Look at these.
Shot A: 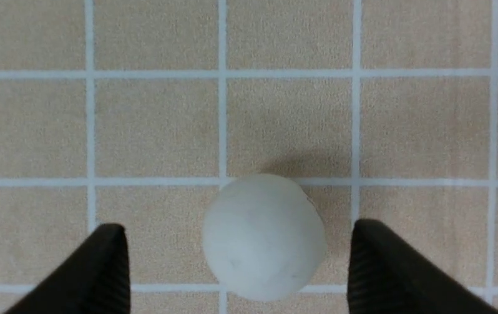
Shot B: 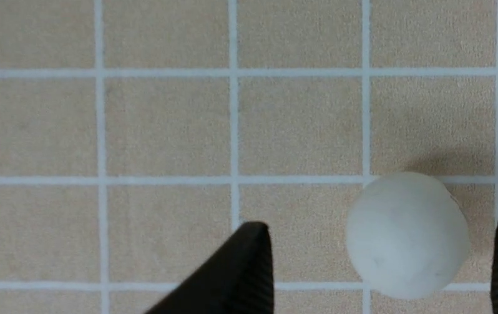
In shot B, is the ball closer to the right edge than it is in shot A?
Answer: yes
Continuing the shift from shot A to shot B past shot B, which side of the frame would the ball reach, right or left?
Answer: right
